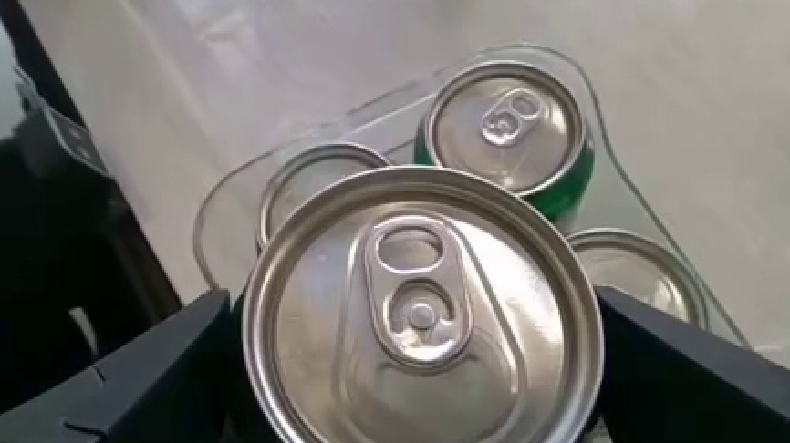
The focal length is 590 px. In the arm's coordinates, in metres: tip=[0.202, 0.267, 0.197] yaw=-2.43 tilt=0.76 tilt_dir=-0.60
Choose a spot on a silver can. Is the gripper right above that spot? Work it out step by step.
Silver can: pixel (424, 338)
Going straight down, the gripper lands at: (412, 315)
Gap right in the image ≈ 0.005 m
Gap up in the image ≈ -0.008 m
Image right, in the arm's axes = (cos(yaw), sin(yaw)) = (cos(-2.43), sin(-2.43)) = (-0.757, -0.653)
Image up, in the arm's axes = (-sin(yaw), cos(yaw)) = (0.653, -0.757)
Move = gap right × image right + gap up × image up = 0.005 × (-0.757, -0.653) + (-0.008) × (0.653, -0.757) = (-0.009, 0.003) m
Target = tip + move = (0.202, 0.267) + (-0.009, 0.003) = (0.193, 0.270) m
Distance to move = √((-0.009)² + 0.003²) = 0.009 m
Lined up (within 0.02 m)? 0.009 < 0.02, so yes
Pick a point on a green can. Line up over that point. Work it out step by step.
Green can: pixel (504, 132)
Going straight down, the gripper lands at: (412, 315)
Gap right in the image ≈ 0.023 m
Gap up in the image ≈ 0.080 m
Image right, in the arm's axes = (cos(yaw), sin(yaw)) = (cos(-2.43), sin(-2.43)) = (-0.757, -0.653)
Image up, in the arm's axes = (-sin(yaw), cos(yaw)) = (0.653, -0.757)
Move = gap right × image right + gap up × image up = 0.023 × (-0.757, -0.653) + 0.080 × (0.653, -0.757) = (0.035, -0.076) m
Target = tip + move = (0.202, 0.267) + (0.035, -0.076) = (0.237, 0.191) m
Distance to move = √(0.035² + (-0.076)²) = 0.084 m
Lined up to begin with (within 0.02 m)? 0.084 ≥ 0.02, so no
